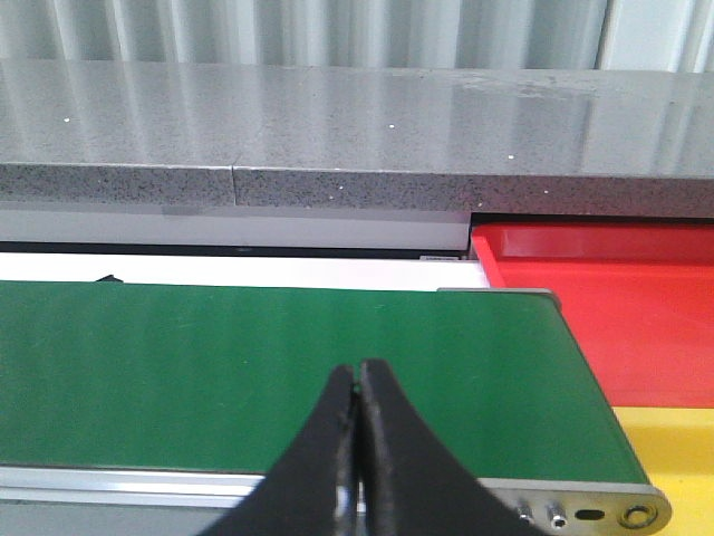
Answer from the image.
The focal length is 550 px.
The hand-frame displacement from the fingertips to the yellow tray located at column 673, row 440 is 176 mm to the right, 136 mm down and 159 mm forward.
